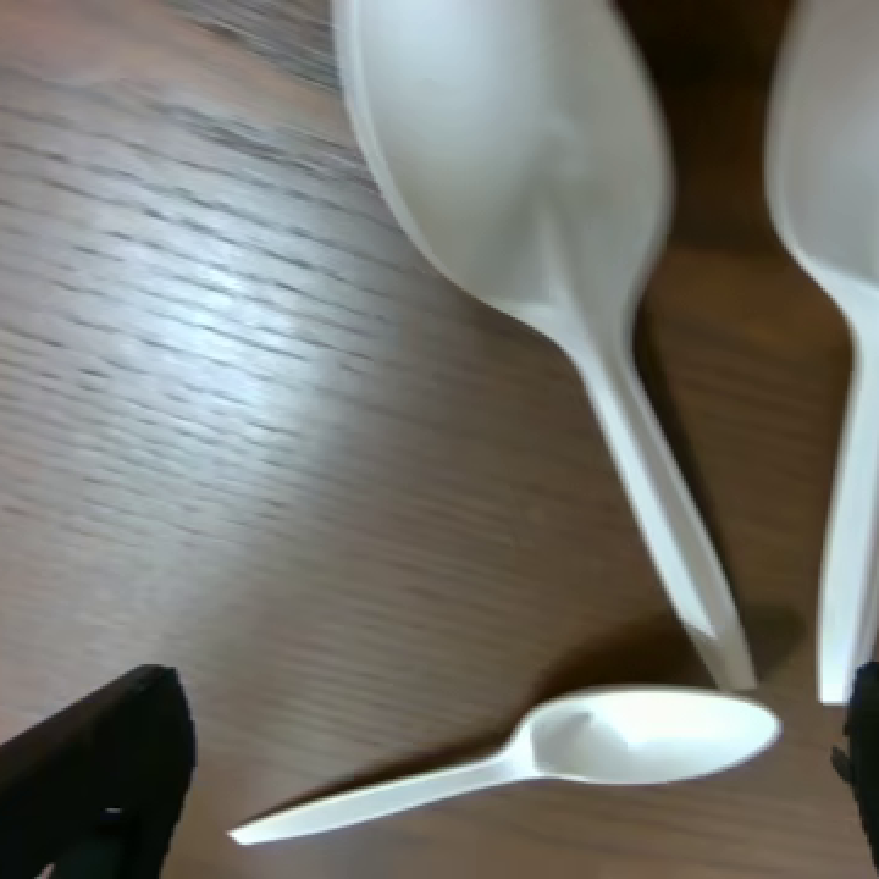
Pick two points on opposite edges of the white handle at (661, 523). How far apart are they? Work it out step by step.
Physical size: about 1.1 cm
Edge pixels: (642, 532), (696, 509)
Size in the image = sqrt((696 - 642)^2 + (532 - 509)^2) = 59 px
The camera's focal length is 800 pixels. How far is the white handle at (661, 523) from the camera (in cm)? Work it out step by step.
Distance from the camera = focal length * physical size / size in the image = 800 * 1.1 / 59 = 14.9 cm
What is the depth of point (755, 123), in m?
0.11
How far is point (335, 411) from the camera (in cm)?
14.5
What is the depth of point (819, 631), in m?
0.17
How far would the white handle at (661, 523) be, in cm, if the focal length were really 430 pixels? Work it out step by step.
Distance from the camera = focal length * physical size / size in the image = 430 * 1.1 / 59 = 8.0 cm
